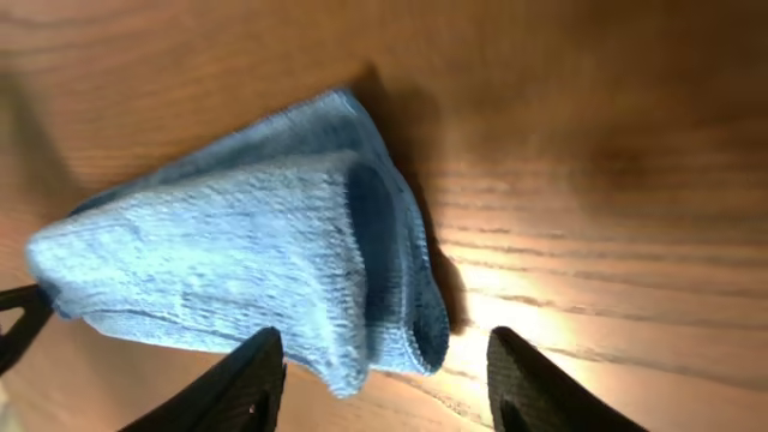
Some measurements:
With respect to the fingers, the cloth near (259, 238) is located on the left.
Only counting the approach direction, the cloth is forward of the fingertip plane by 67 mm.
